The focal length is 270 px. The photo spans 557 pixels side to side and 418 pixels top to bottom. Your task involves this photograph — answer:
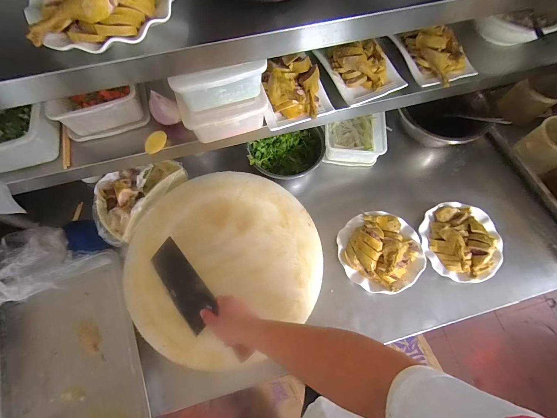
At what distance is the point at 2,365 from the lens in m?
0.618

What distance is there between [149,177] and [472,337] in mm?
1615

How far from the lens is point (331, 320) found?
2.240ft

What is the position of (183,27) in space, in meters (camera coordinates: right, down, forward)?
(-0.154, -0.294, 0.443)

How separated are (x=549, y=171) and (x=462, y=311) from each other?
470 mm

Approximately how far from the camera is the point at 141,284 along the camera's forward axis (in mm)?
631

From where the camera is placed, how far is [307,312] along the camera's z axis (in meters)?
0.617

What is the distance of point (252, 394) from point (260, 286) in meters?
0.977

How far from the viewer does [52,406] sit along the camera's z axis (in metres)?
0.588

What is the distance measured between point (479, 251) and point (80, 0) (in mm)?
914

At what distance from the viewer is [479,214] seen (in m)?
0.744

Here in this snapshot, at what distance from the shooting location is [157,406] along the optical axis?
61.9cm

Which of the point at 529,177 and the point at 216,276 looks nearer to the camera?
the point at 216,276

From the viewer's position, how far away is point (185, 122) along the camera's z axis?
0.529 m

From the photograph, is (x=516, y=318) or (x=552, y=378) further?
(x=516, y=318)

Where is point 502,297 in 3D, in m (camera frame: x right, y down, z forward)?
(0.573, 0.226, 0.700)

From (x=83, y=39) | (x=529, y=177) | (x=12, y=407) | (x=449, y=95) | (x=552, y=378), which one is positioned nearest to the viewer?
(x=83, y=39)

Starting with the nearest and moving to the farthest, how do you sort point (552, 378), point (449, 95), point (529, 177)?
point (529, 177)
point (449, 95)
point (552, 378)

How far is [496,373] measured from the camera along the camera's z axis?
125.9 cm

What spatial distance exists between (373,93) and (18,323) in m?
0.997

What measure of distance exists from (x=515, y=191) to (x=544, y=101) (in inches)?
10.03

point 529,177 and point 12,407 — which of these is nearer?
point 12,407

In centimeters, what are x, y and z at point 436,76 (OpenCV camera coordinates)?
(37.2, -31.2, 64.3)
